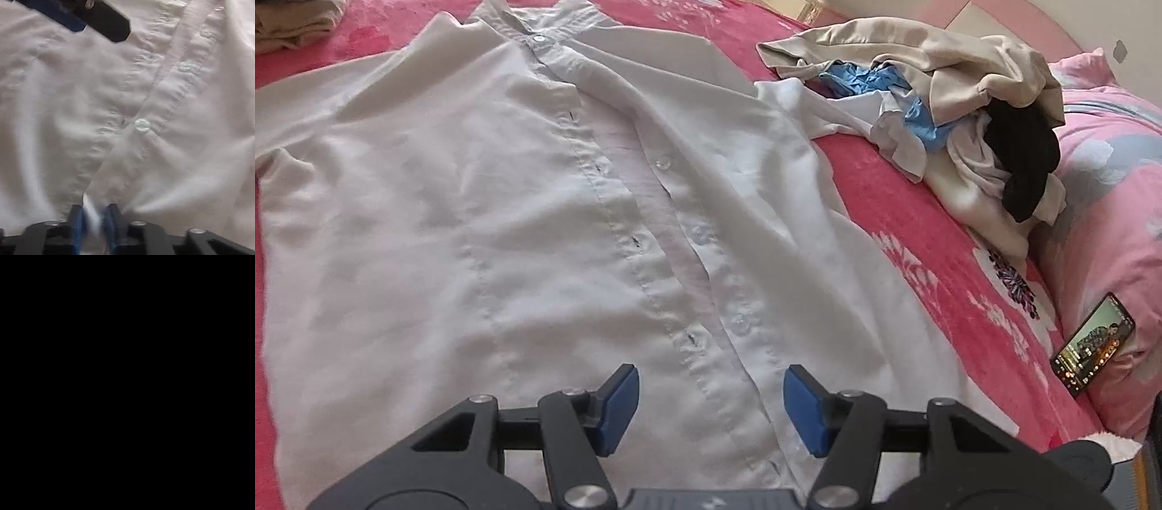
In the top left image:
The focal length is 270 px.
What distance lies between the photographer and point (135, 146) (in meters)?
0.164

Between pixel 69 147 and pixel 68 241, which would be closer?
pixel 68 241

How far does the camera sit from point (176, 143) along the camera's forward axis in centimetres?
16.6

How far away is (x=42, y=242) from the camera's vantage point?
78 mm

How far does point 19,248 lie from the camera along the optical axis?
7.2 centimetres

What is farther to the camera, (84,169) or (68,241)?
(84,169)

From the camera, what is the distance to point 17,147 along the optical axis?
16.1 centimetres

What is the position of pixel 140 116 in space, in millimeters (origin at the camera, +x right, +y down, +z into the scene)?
(9, -7, 177)

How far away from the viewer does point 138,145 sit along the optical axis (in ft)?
0.540

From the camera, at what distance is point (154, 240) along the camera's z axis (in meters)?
0.085

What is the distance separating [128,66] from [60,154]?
0.087m

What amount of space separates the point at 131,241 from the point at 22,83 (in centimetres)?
14.6

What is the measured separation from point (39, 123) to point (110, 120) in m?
0.048

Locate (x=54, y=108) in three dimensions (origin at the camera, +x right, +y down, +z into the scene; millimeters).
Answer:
(-50, -14, 180)

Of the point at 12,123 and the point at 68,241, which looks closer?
the point at 68,241

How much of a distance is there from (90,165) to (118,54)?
3.88 inches

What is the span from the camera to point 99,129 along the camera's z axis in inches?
6.74

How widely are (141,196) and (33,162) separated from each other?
6.9 centimetres

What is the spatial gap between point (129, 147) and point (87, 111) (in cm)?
4.0

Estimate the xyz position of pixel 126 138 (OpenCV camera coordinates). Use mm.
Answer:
(-1, 7, 167)

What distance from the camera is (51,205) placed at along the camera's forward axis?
5.76 inches
